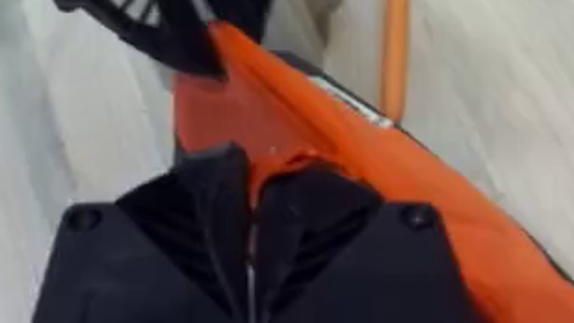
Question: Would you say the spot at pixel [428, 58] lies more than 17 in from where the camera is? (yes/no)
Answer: No

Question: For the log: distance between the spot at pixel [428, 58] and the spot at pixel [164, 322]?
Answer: That's roughly 8.6 in.

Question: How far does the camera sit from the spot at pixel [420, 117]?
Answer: About 12.0 in.

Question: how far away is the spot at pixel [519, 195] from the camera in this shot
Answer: It's roughly 11.6 in from the lens.

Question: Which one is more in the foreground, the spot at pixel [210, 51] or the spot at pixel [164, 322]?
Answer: The spot at pixel [164, 322] is in front.

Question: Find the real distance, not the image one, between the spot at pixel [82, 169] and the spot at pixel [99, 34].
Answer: I get 2.8 in.

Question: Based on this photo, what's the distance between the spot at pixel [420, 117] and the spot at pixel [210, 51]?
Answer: 4.5 in or so.

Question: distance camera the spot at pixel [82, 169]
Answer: Looks like 12.9 in.

